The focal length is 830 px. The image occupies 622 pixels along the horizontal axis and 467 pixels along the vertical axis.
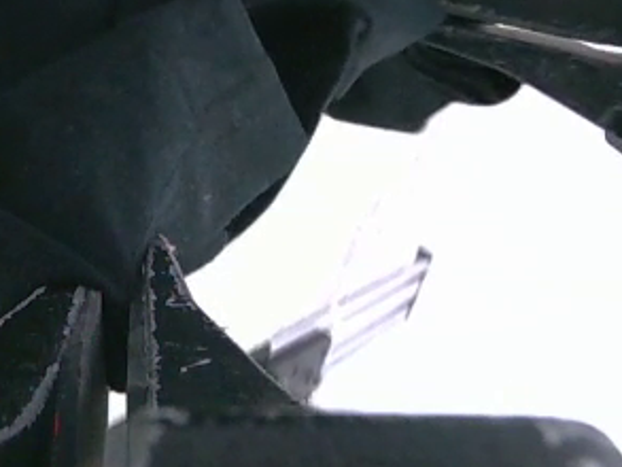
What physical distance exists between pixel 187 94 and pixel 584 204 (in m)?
0.598

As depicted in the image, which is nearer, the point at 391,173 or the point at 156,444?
the point at 156,444

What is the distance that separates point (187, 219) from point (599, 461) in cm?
14.4

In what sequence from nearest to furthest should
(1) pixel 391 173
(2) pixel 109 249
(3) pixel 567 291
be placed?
(2) pixel 109 249 < (1) pixel 391 173 < (3) pixel 567 291

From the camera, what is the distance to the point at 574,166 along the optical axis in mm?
713

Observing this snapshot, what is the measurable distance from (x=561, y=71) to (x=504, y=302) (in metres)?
0.553

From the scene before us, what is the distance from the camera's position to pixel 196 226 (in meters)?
0.179

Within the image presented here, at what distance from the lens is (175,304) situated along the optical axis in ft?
0.348

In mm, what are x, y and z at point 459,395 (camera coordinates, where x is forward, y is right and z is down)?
(816, 132, 147)

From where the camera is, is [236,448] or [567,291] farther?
[567,291]

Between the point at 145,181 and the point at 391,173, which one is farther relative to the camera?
the point at 391,173

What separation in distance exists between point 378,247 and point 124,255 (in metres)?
0.545

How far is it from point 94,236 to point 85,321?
0.035 meters

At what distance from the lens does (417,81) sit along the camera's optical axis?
291mm

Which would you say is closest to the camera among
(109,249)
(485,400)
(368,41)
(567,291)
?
(109,249)

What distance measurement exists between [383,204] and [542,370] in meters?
0.243

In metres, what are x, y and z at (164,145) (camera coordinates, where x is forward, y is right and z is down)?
(0.158, -0.028, -0.017)

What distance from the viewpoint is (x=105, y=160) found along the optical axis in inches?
5.65

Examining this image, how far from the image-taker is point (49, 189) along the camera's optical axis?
136 millimetres

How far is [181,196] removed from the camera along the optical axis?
17.0 cm

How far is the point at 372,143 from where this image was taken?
556 mm

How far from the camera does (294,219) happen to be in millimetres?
508

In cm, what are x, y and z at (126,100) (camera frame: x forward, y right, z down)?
(15.5, -3.5, -2.5)
